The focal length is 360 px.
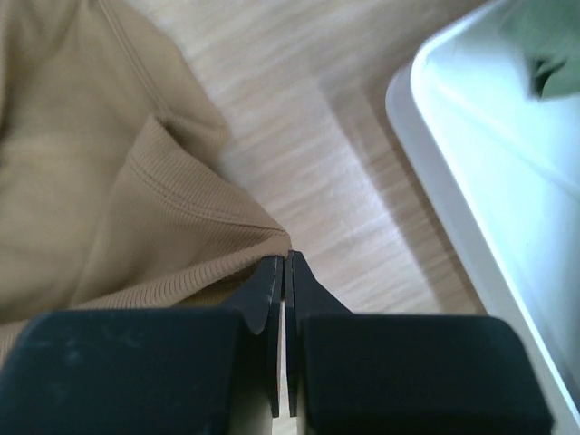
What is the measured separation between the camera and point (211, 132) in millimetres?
184

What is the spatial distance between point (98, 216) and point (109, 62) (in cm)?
8.0

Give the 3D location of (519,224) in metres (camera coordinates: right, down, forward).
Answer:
(0.111, 0.004, 0.171)

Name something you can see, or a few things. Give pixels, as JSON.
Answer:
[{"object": "white tray", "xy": [471, 199]}]

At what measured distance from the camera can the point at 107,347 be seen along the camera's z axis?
1.29 inches

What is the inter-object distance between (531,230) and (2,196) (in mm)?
273

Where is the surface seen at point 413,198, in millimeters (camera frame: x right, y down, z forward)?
(68, -11, 198)

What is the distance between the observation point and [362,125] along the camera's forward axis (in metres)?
0.189

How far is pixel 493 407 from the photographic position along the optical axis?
1.17 inches

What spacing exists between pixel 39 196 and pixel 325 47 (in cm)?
17.1

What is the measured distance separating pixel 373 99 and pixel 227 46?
0.080 metres

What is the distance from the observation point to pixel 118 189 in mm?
186

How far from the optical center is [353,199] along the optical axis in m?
0.196

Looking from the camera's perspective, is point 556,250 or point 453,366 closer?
point 453,366

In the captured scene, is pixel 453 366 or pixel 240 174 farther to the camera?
pixel 240 174

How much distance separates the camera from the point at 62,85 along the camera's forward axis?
0.179 m

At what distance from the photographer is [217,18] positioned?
0.176 metres

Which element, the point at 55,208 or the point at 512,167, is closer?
the point at 512,167
